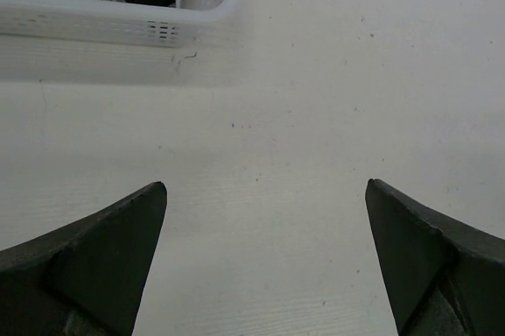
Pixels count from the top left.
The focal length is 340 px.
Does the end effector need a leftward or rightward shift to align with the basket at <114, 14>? Left
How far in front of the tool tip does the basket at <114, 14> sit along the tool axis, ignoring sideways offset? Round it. 15 centimeters
